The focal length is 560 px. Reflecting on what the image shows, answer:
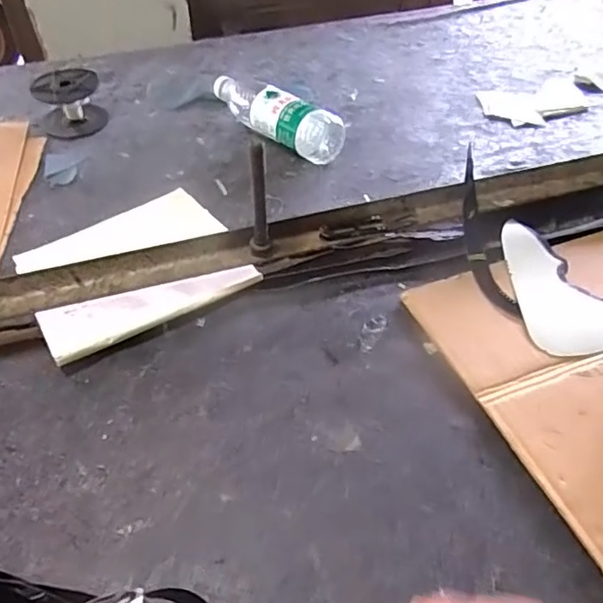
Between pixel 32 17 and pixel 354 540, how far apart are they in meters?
1.759

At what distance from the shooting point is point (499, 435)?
17.47 inches

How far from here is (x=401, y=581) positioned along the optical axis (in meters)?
0.381

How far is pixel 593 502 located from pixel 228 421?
0.283m

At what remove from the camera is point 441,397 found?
1.556 feet

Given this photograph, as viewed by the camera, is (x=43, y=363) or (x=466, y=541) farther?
(x=43, y=363)

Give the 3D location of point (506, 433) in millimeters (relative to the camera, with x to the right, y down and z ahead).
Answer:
(162, 104, 444)

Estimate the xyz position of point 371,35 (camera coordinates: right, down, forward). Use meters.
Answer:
(0.132, -0.497, 1.048)

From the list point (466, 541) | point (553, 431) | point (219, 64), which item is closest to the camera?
point (466, 541)

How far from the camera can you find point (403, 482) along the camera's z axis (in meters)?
0.425

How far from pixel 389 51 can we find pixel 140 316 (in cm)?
73.1

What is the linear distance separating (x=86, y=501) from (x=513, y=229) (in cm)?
50.0

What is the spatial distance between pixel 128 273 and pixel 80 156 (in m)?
0.329

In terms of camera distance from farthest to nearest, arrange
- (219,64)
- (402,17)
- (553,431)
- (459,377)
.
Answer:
(402,17) > (219,64) > (459,377) > (553,431)

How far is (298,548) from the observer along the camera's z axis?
39.9cm

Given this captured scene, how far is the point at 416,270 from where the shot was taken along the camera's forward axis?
0.593m

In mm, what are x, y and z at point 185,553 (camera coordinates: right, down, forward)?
(-82, 179, 399)

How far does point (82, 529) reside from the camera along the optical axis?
0.415 m

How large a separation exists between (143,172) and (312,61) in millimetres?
396

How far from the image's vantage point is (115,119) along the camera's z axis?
0.847m

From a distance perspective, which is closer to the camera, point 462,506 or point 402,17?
point 462,506

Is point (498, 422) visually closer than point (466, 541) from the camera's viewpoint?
No

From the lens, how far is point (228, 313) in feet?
1.853
